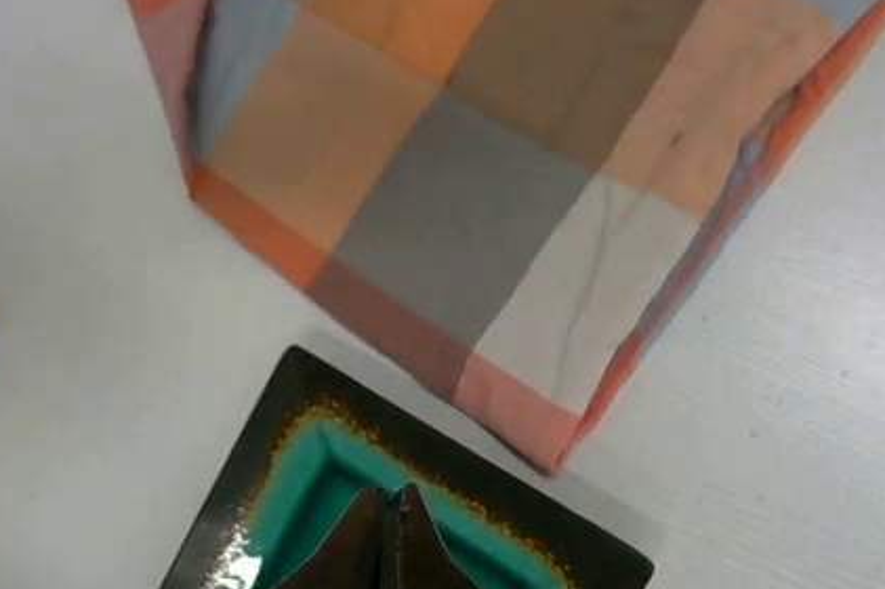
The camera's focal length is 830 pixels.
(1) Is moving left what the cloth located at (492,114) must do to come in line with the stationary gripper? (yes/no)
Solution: yes
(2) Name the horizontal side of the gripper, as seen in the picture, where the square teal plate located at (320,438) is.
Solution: left
